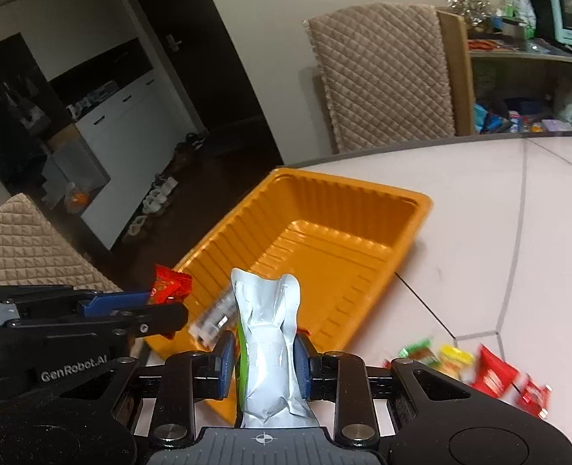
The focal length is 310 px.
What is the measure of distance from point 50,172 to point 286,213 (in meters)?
2.015

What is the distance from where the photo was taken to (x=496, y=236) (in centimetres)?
31.6

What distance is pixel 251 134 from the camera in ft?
8.652

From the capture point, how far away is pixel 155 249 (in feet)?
6.178

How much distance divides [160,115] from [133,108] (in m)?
0.340

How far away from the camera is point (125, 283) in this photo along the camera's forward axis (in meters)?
1.745

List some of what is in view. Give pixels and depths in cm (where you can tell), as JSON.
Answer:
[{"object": "silver pouch", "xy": [269, 335], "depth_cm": 13.4}, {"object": "white table", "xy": [543, 241]}]

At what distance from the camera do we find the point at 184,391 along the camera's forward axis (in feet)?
0.223

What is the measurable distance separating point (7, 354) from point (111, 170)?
2.267 metres

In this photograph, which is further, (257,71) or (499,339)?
(257,71)

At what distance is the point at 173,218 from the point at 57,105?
1.162m

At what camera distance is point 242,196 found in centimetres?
199.0

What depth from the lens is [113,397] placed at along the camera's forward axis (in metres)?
0.060

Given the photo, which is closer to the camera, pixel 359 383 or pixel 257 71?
pixel 359 383

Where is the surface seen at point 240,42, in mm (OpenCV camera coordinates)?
(-168, -769, 1118)

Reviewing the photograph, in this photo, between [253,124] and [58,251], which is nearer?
[58,251]

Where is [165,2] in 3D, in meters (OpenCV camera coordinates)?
(-1.009, -2.092, 2.155)

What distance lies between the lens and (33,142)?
4.989 ft
